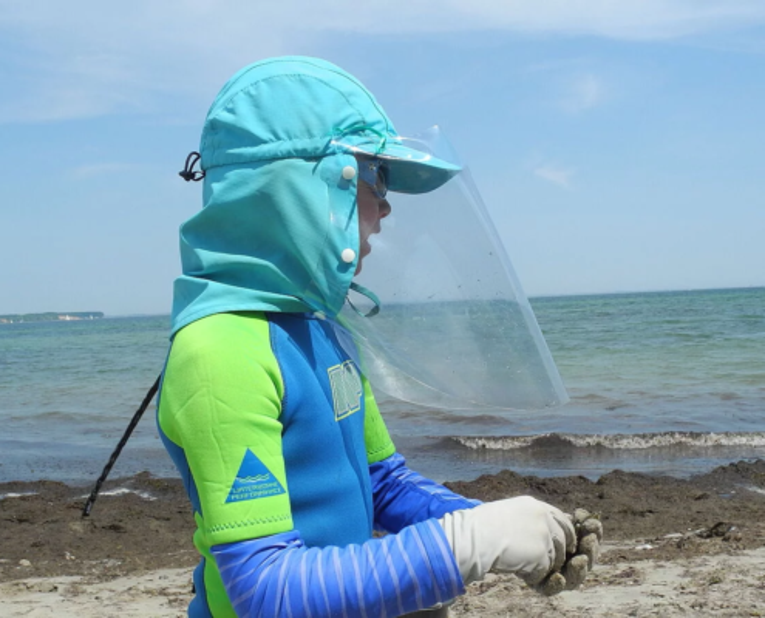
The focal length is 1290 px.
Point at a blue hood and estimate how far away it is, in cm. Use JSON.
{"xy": [283, 190], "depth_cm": 116.5}
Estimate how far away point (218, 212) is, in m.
1.178
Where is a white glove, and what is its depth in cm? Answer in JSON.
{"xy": [510, 538], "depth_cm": 112.2}
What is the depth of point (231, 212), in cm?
117.3
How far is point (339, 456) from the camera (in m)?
1.188
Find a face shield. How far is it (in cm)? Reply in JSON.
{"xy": [441, 286], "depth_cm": 134.7}
